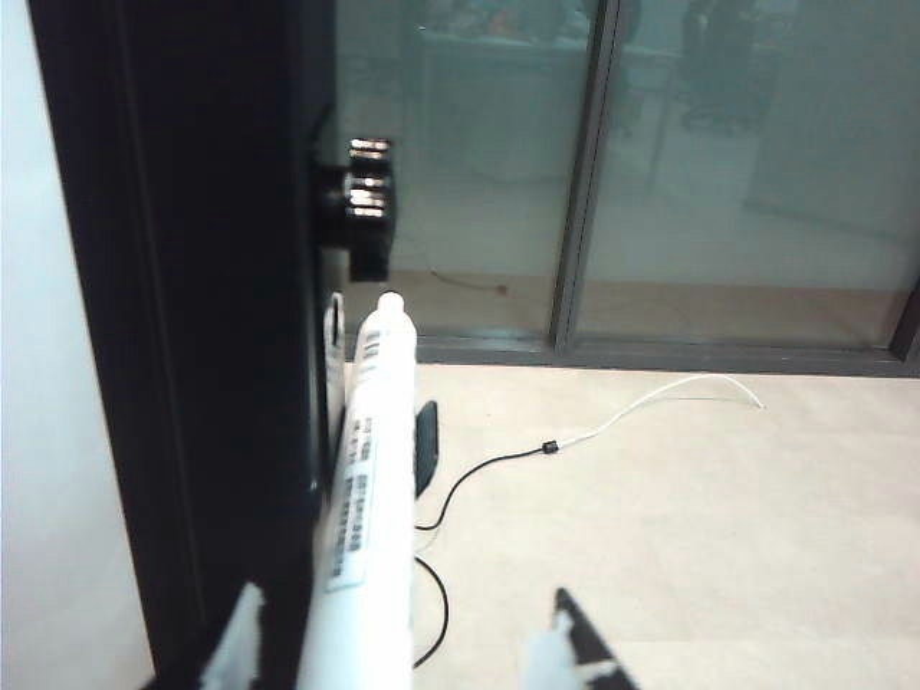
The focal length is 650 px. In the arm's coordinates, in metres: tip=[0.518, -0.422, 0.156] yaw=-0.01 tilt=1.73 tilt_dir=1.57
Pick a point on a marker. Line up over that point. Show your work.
Marker: pixel (368, 489)
Going straight down, the gripper lands at: (407, 597)
Offset right in the picture: about -0.008 m
Offset up in the picture: about 0.016 m
Picture right, in the arm's axes = (cos(yaw), sin(yaw)) = (cos(-0.01), sin(-0.01)) = (1.000, -0.010)
Picture up, in the arm's axes = (-sin(yaw), cos(yaw)) = (0.010, 1.000)
Move = offset right * picture right + offset up * picture up = -0.008 * (1.000, -0.010) + 0.016 * (0.010, 1.000) = (-0.008, 0.016) m
Target = tip + move = (0.518, -0.422) + (-0.008, 0.016) = (0.510, -0.406) m
Length of the move = sqrt((-0.008)^2 + 0.016^2) = 0.018 m
Lined up to begin with (within 0.02 m)? 0.018 < 0.02, so yes
